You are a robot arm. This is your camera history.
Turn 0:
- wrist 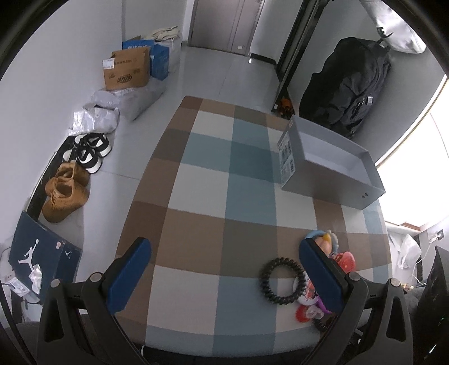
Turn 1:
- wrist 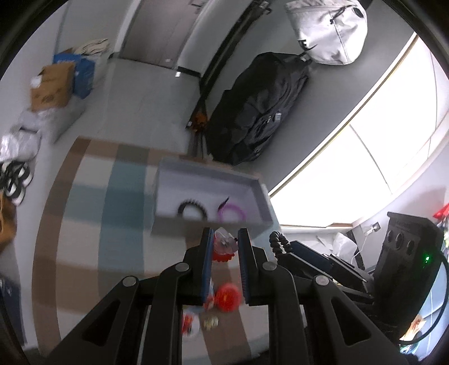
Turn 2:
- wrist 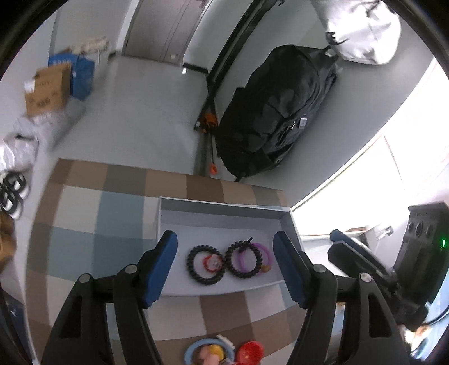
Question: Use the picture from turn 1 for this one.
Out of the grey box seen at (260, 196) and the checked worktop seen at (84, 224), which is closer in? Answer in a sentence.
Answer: In the depth comparison of the grey box seen at (260, 196) and the checked worktop seen at (84, 224), the closer one is the checked worktop.

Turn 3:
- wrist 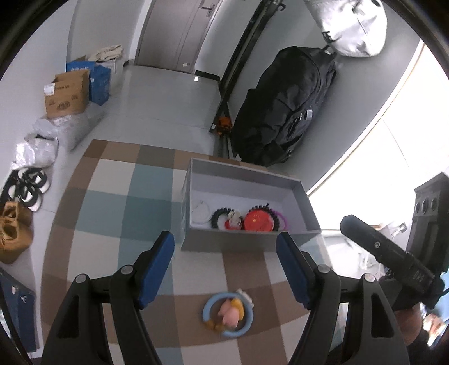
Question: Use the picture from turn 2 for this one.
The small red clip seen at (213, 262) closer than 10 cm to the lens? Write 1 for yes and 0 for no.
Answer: 0

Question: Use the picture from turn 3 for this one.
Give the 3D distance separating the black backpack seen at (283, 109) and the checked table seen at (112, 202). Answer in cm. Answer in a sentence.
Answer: The estimated distance from the checked table seen at (112, 202) to the black backpack seen at (283, 109) is 44.5 cm.

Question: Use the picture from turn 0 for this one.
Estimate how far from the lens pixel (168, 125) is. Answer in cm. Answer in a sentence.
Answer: The camera sees pixel (168, 125) at a depth of 24.2 cm.

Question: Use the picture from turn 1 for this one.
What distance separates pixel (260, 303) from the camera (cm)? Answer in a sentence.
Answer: In camera coordinates, pixel (260, 303) has a depth of 6.4 cm.

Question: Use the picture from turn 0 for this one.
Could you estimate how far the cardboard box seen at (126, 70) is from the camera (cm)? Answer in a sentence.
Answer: The depth of the cardboard box seen at (126, 70) is 66.4 cm.

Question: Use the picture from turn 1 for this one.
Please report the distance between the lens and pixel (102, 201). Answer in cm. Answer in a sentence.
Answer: Seen from the camera, pixel (102, 201) lies at a depth of 20.9 cm.

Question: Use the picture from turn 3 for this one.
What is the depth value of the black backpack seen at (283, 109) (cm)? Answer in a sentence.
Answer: The camera sees the black backpack seen at (283, 109) at a depth of 41.2 cm.

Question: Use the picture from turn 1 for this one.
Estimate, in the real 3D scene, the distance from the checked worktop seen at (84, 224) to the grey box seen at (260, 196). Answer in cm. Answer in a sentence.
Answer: Measured point to point, the checked worktop seen at (84, 224) and the grey box seen at (260, 196) are 28.8 cm apart.

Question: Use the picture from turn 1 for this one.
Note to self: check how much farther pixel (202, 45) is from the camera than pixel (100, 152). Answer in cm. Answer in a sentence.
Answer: The extra depth of pixel (202, 45) over pixel (100, 152) is 137.2 cm.

